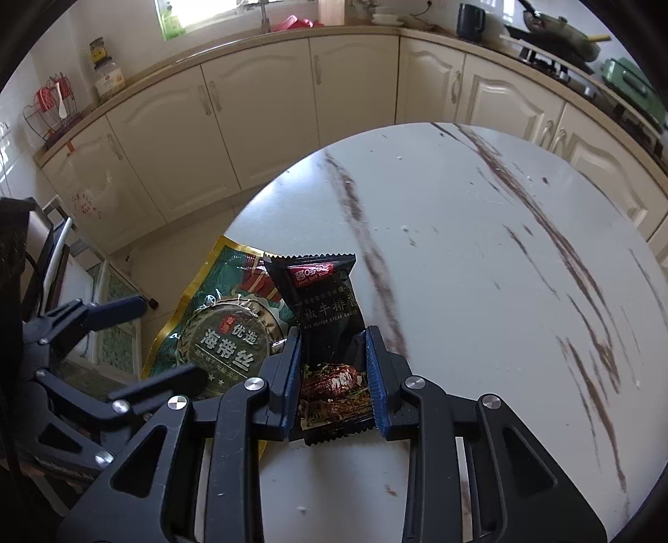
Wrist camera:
The spot at pixel (532, 364) is it farther from camera than the spot at pixel (153, 172)?
No.
Which one is more distant from the lens: the spot at pixel (456, 417) or the spot at pixel (279, 60)?
The spot at pixel (279, 60) is more distant.
Can you tell me whether the spot at pixel (335, 103) or the spot at pixel (448, 229) is closer to the camera?
Going with the spot at pixel (448, 229).
What depth does the camera see the spot at pixel (436, 100) at?
87 centimetres from the camera.
